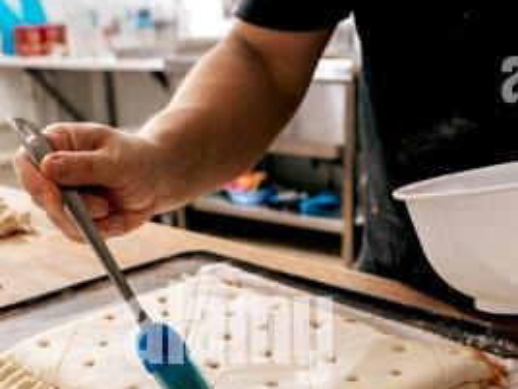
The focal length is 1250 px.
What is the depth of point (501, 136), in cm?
105.8
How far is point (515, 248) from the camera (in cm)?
81.1
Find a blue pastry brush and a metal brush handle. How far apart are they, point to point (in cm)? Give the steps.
Blue pastry brush: pixel (151, 333), depth ≈ 89.1 cm
Metal brush handle: pixel (78, 213), depth ≈ 92.4 cm
Offset in the image plane ≈ 10.5 cm
Depth offset = 92.4 - 89.1 = 3.3 cm
Straight-line distance = √(offset in the image plane² + depth offset²) = √(10.5² + 3.3²) = 11.0 cm
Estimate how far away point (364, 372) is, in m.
0.906
